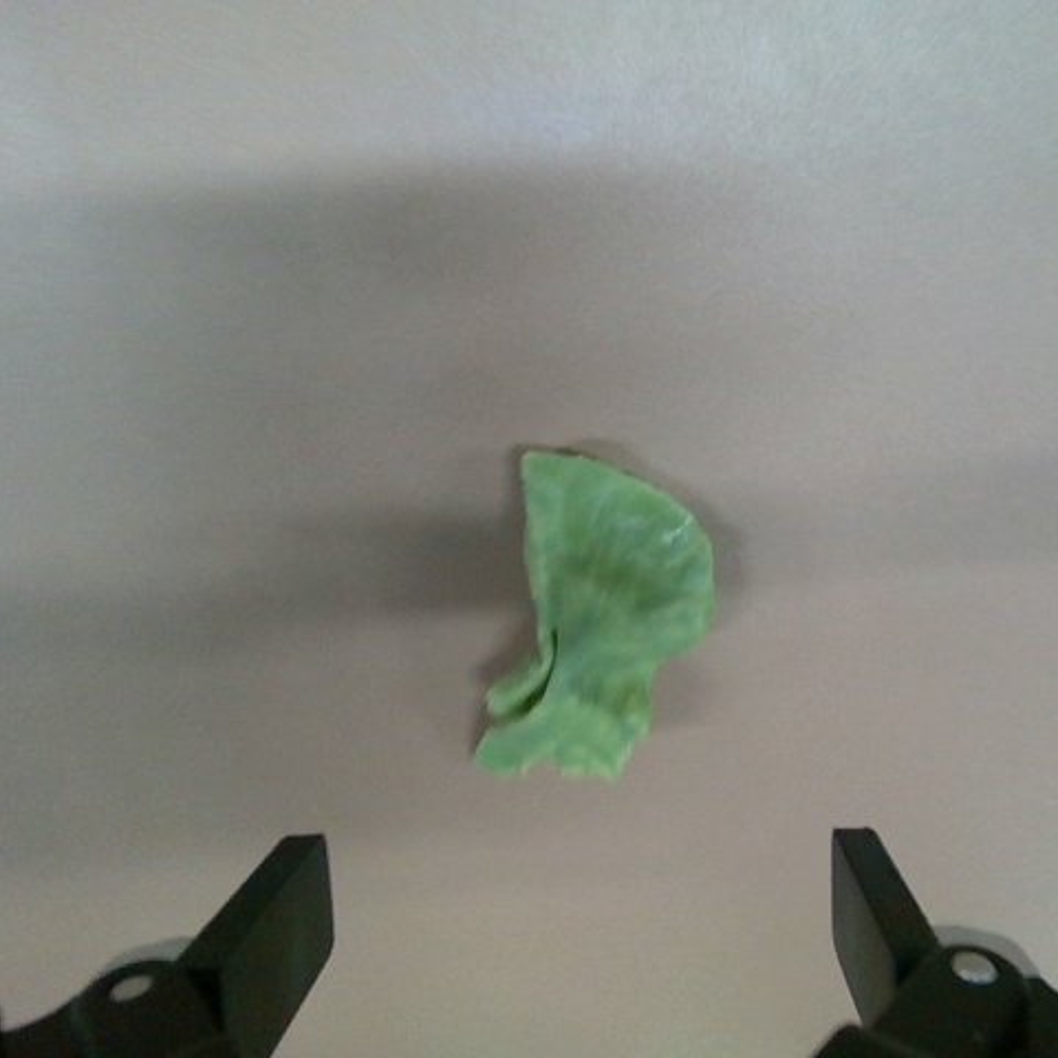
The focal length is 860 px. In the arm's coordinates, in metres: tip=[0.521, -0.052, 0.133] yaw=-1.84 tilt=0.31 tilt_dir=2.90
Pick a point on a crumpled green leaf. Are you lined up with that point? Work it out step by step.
Crumpled green leaf: pixel (596, 624)
Spot straight below the gripper: (599, 553)
Gap right in the picture ≈ -0.002 m
Gap up in the picture ≈ -0.026 m
Picture right, in the arm's axes = (cos(yaw), sin(yaw)) = (cos(-1.84), sin(-1.84)) = (-0.266, -0.964)
Picture up, in the arm's axes = (-sin(yaw), cos(yaw)) = (0.964, -0.266)
Move = gap right * picture right + gap up * picture up = -0.002 * (-0.266, -0.964) + (-0.026) * (0.964, -0.266) = (-0.025, 0.009) m
Goal = tip + move = (0.521, -0.052) + (-0.025, 0.009) = (0.496, -0.043) m
Distance to move = sqrt((-0.025)^2 + 0.009^2) = 0.027 m
Lined up (within 0.02 m)? 0.027 >= 0.02, so no
